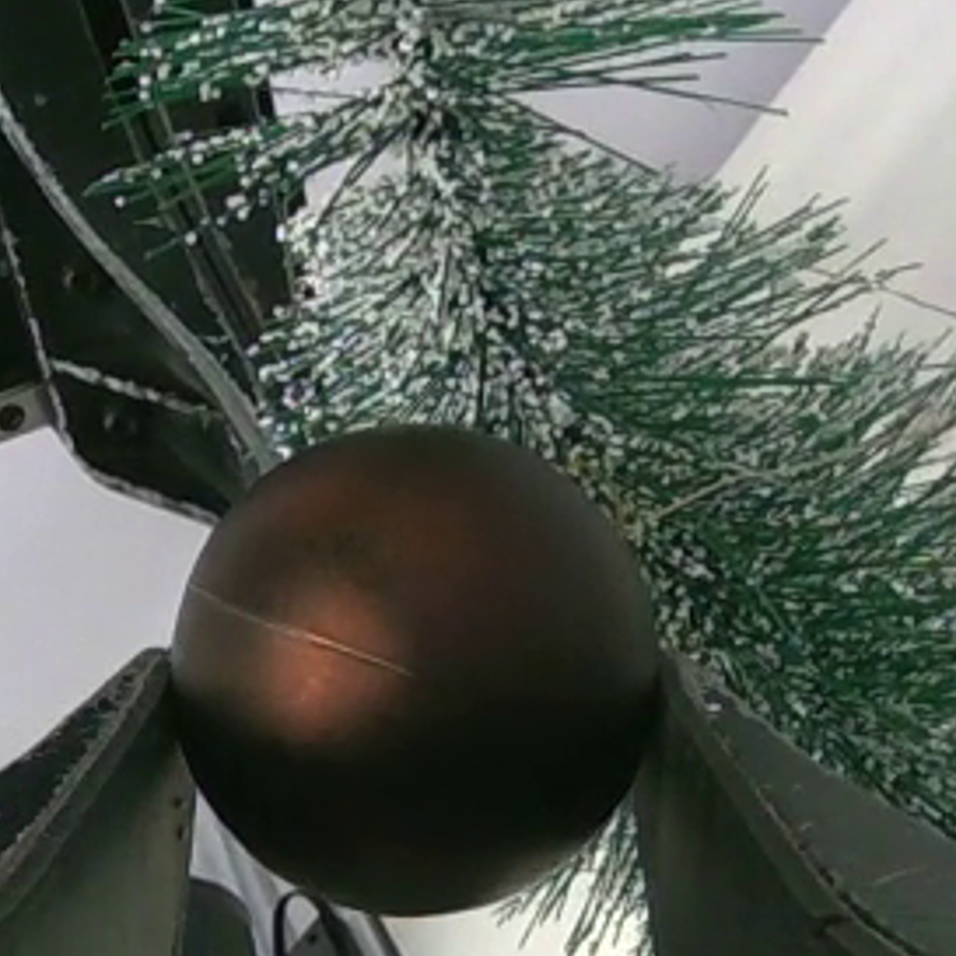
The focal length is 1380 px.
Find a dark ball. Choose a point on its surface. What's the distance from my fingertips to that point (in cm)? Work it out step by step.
Where the fingertips would meet: at (417, 682), depth ≈ 14.9 cm
Dark ball: at (418, 667), depth ≈ 12.0 cm
Ahead = object depth - fingertip depth = 12.0 - 14.9 = -2.9 cm
Right of the fingertips ≈ 0.0 cm
Down from the fingertips ≈ -0.5 cm
Distance = √(ahead² + right² + down²) = √((-2.9)² + 0.0² + (-0.5)²) = 2.9 cm
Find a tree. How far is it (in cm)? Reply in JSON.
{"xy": [898, 562], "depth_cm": 18.9}
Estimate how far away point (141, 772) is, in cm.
11.8
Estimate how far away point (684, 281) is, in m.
0.177
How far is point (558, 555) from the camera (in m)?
0.127
